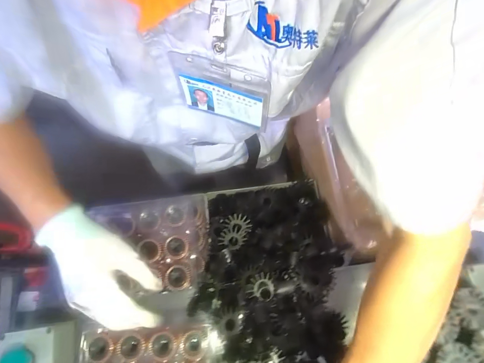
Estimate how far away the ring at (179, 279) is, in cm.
44.9
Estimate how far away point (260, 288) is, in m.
0.412
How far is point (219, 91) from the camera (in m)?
0.292
